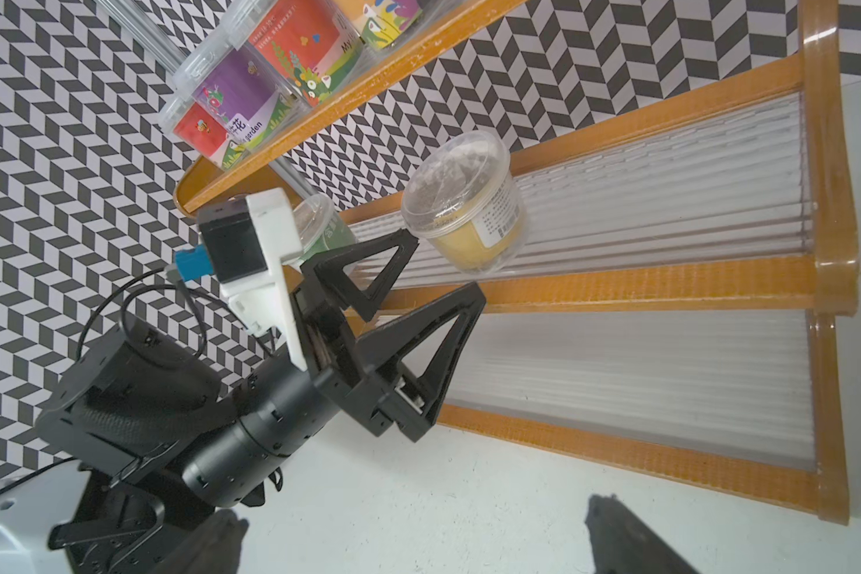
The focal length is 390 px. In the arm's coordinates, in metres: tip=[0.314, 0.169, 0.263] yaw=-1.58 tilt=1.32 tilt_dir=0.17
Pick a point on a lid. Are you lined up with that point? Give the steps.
Lid: pixel (453, 185)
Where the gripper would land if it went straight down: below the image
Gap right in the image ≈ 0.014 m
Gap up in the image ≈ 0.190 m
Image right, in the arm's axes = (cos(yaw), sin(yaw)) = (cos(-1.58), sin(-1.58)) = (-0.009, -1.000)
Image up, in the arm's axes = (-sin(yaw), cos(yaw)) = (1.000, -0.009)
Move = gap right · image right + gap up · image up = 0.014 · (-0.009, -1.000) + 0.190 · (1.000, -0.009) = (0.190, -0.016) m
Goal = tip + move = (0.314, 0.169) + (0.190, -0.016) = (0.504, 0.153) m
Length of the move = √(0.190² + (-0.016)²) = 0.191 m
Lined up (within 0.02 m)? 0.191 ≥ 0.02, so no
